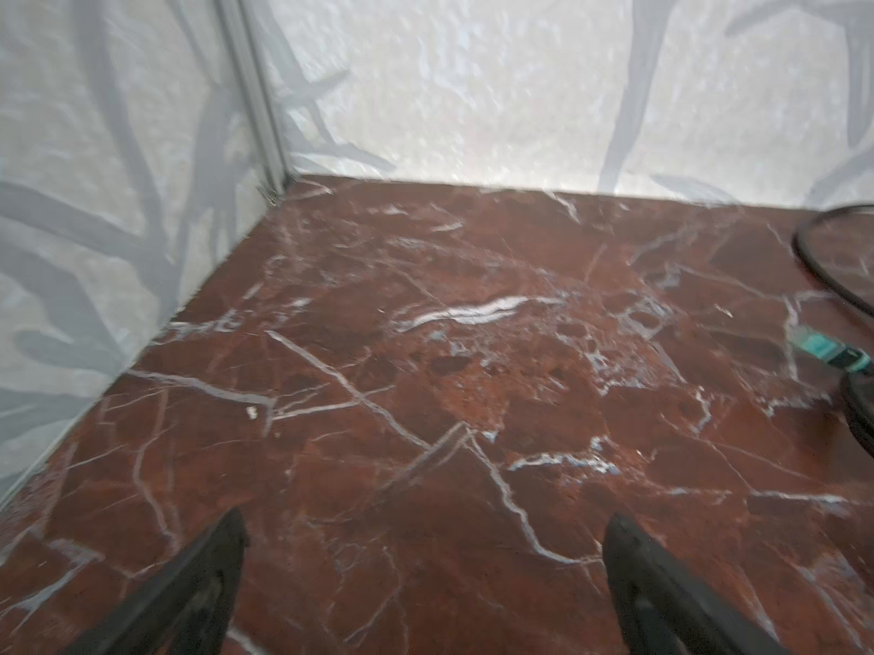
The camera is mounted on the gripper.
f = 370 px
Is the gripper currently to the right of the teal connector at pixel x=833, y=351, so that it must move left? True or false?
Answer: False
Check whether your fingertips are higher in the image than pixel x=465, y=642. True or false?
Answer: True
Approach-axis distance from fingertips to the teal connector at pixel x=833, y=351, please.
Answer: 10.4 cm
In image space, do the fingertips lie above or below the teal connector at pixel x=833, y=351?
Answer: Below
